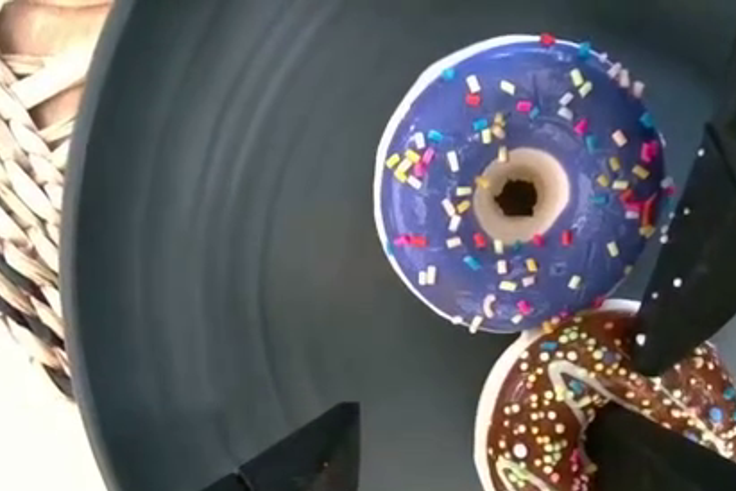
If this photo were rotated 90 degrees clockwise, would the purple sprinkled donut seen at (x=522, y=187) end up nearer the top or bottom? Bottom.
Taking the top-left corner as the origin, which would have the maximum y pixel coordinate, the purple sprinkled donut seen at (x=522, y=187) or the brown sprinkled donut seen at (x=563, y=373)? The brown sprinkled donut.
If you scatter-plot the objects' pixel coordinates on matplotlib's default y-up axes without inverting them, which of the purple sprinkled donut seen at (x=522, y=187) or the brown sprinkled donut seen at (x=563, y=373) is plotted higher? The brown sprinkled donut.
